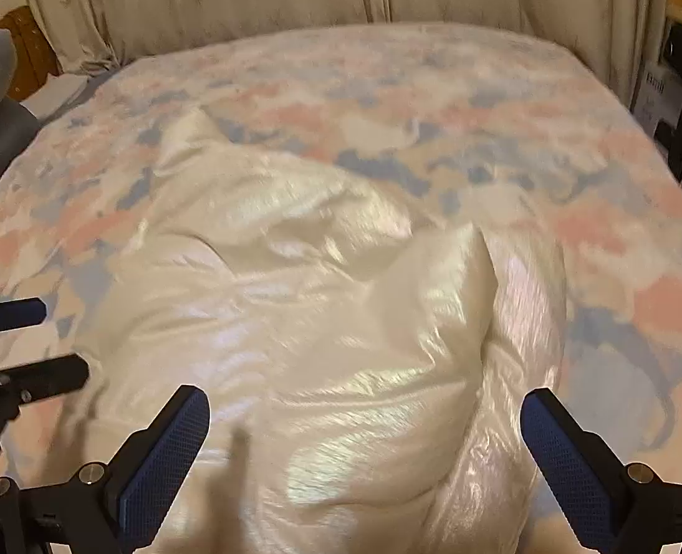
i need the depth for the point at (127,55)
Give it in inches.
Maybe 55.1 inches.
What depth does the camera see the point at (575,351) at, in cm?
30.6 centimetres from the camera.
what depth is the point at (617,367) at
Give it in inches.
About 11.3 inches.
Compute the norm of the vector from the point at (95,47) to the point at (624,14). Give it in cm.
Roughly 224.8 centimetres in a straight line.
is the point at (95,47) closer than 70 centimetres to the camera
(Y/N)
N
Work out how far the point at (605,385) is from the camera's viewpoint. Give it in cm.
Approximately 27.9 centimetres.
